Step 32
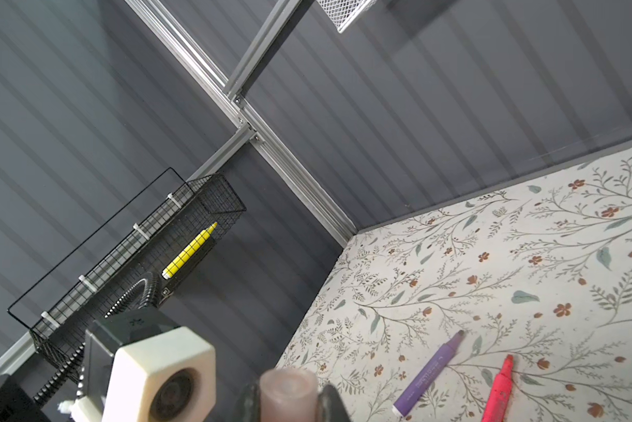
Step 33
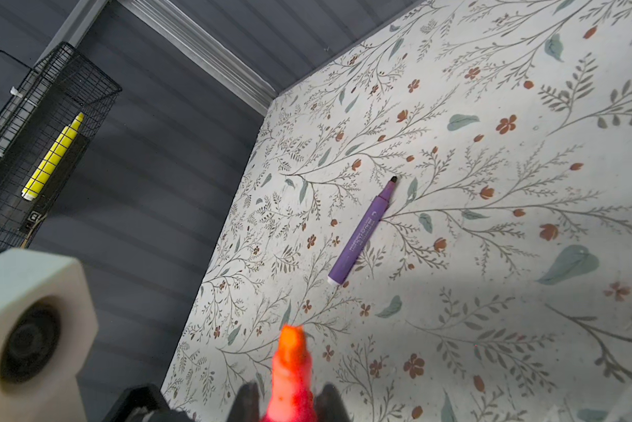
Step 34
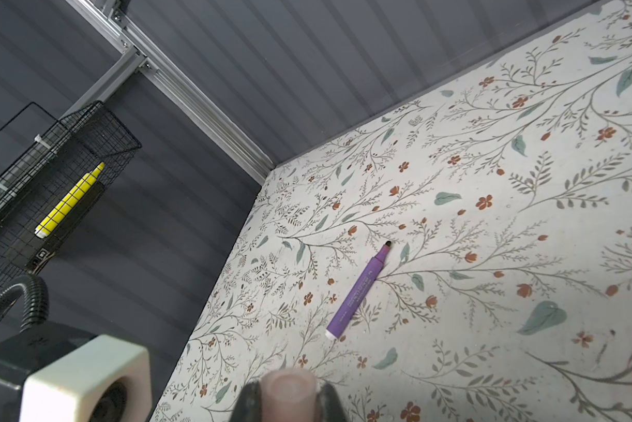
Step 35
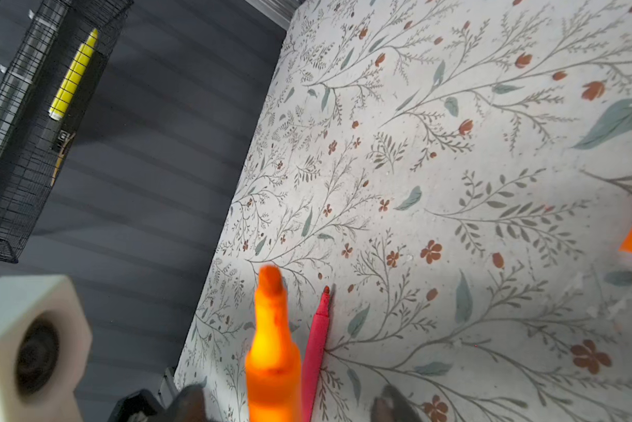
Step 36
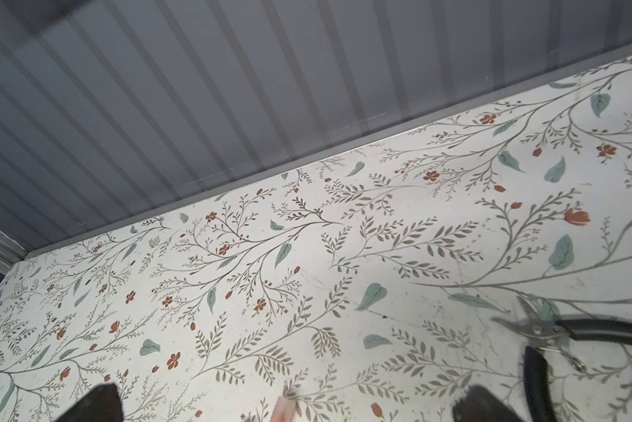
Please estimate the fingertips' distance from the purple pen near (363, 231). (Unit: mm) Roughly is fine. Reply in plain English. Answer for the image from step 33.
Around 274 millimetres to the purple pen near (363, 231).
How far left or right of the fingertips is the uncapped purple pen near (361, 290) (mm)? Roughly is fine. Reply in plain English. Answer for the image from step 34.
For the uncapped purple pen near (361, 290): 82 millimetres right.
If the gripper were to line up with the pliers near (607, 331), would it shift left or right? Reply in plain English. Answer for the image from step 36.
Right, judging by the image.
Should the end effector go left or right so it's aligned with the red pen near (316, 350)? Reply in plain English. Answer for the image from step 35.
right
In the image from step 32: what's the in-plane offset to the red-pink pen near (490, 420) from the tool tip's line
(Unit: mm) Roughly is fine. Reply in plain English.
189 millimetres right and 222 millimetres down to line up with the red-pink pen near (490, 420).
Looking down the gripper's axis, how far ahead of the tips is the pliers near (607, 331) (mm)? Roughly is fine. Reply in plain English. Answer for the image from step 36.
Looks like 96 millimetres.
